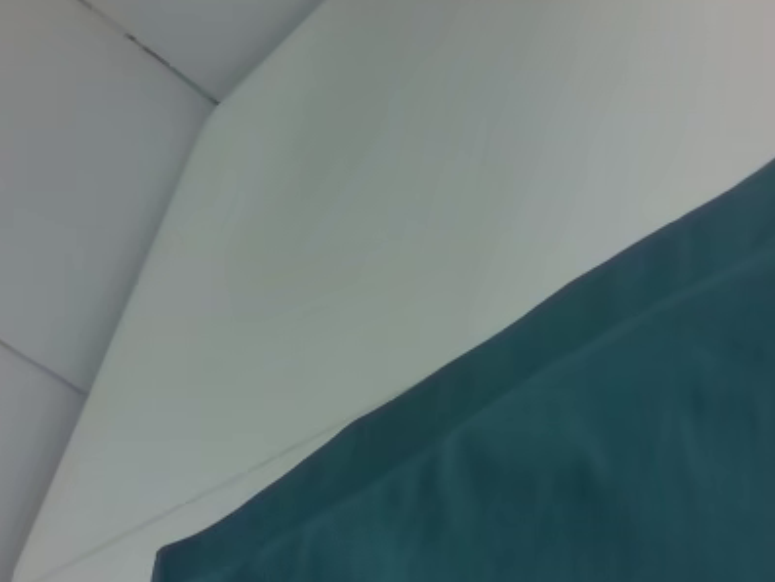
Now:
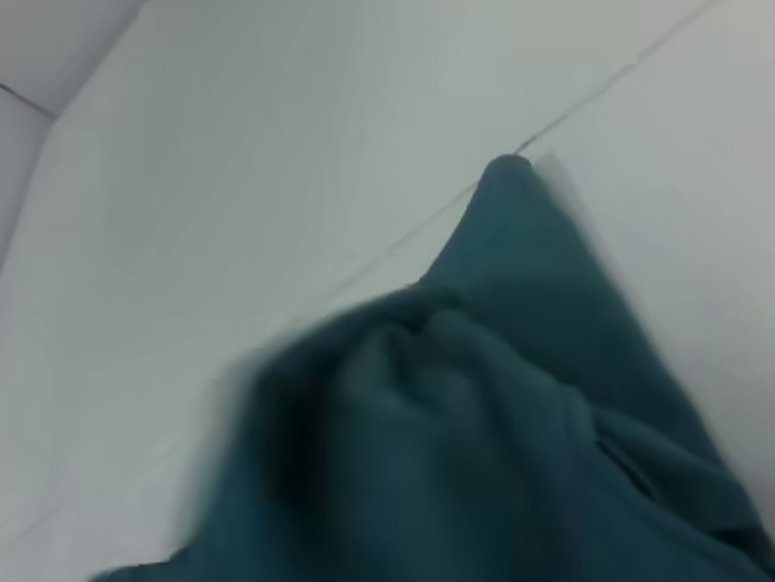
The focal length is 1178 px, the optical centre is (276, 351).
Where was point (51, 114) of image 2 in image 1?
[213, 98]
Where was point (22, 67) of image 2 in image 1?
[190, 51]
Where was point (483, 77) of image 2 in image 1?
[694, 133]
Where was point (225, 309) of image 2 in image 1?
[390, 328]
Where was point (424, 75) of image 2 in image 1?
[627, 120]
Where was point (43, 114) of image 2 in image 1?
[205, 97]
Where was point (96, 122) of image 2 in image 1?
[259, 113]
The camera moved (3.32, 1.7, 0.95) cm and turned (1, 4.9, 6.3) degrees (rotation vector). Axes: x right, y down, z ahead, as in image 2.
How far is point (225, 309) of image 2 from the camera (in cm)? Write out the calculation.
Match in image 1: (390, 328)
Lens distortion: small
With the camera's turn undone = (390, 328) rotated by (-1, -4.9, -6.3) degrees = (287, 342)
Disparity in x = 287 - 225 = 62 px
Pixels from centre = 287 - 276 = 11 px
Depth = (focal length * move right - pixels from centre * move ahead) / disparity = (1178 * 3.32 - 11 * 0.95) / 62 = (3910.96 - 10.45) / 62 = 3900.51 / 62 = 62.9 cm
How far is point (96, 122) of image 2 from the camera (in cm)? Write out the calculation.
Match in image 1: (259, 113)
Lens distortion: small
With the camera's turn undone = (259, 113) rotated by (-1, -4.9, -6.3) degrees = (133, 142)
Disparity in x = 133 - 96 = 37 px
Pixels from centre = 133 - 276 = -143 px
Depth = (focal length * move right - pixels from centre * move ahead) / disparity = (1178 * 3.32 - (-143) * 0.95) / 37 = (3910.96 - (-135.85)) / 37 = 4046.81 / 37 = 109.4 cm
